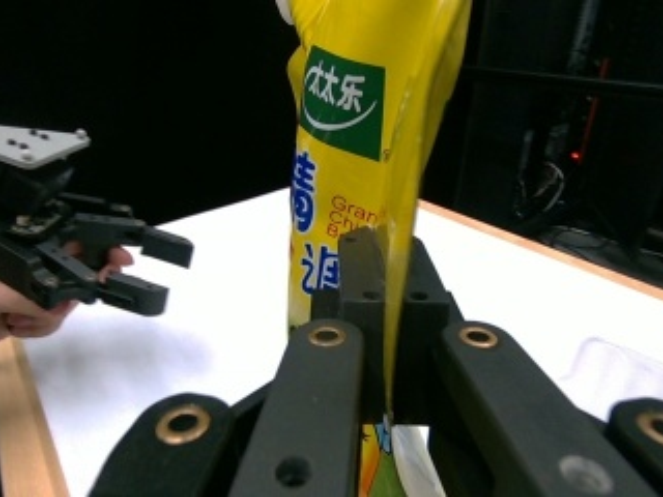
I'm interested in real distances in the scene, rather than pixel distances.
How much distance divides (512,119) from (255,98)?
2.815ft

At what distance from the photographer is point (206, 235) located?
0.60 meters

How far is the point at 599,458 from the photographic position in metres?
0.05

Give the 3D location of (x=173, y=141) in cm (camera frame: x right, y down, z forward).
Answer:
(-39.7, -26.8, 113.3)

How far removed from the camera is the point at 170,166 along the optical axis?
114.9 cm

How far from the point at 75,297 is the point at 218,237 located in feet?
1.03

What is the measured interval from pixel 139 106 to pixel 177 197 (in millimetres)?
239

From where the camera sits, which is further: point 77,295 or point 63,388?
point 63,388

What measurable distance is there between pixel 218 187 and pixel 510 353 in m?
1.22

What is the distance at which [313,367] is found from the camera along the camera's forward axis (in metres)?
0.07

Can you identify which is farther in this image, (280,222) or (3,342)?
(280,222)

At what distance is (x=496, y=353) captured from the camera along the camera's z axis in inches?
2.65

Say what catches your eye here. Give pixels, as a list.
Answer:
- pouch (376, 133)

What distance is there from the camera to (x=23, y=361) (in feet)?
1.30

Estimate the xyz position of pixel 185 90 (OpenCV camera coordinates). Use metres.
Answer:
(-0.359, -0.390, 1.108)

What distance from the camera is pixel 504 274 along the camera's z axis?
0.49 m

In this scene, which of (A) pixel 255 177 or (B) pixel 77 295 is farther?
(A) pixel 255 177

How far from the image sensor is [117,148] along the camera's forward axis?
3.512ft
